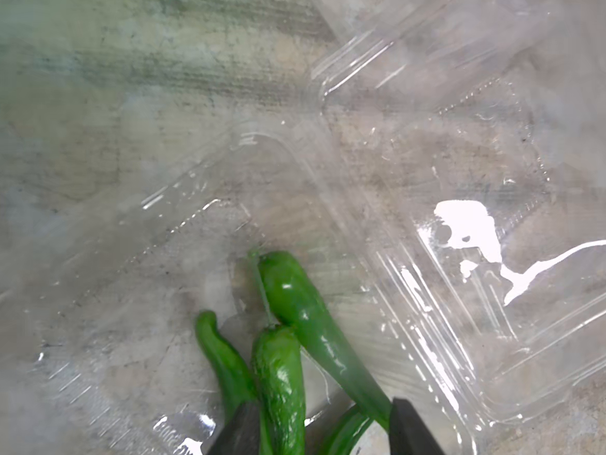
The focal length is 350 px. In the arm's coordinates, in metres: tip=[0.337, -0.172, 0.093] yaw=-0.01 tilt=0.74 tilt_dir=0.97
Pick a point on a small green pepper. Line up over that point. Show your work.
Small green pepper: pixel (229, 367)
Where the gripper would land: (279, 382)
Error right in the picture ≈ -0.015 m
Error up in the picture ≈ 0.002 m
Picture right, in the arm's axes = (cos(yaw), sin(yaw)) = (cos(-0.01), sin(-0.01)) = (1.000, -0.010)
Picture up, in the arm's axes = (-sin(yaw), cos(yaw)) = (0.010, 1.000)
Move = error right × picture right + error up × picture up = -0.015 × (1.000, -0.010) + 0.002 × (0.010, 1.000) = (-0.015, 0.002) m
Target = tip + move = (0.337, -0.172) + (-0.015, 0.002) = (0.322, -0.170) m
Length of the move = √((-0.015)² + 0.002²) = 0.015 m
Lined up before the move (within 0.02 m)? 0.015 < 0.02, so yes
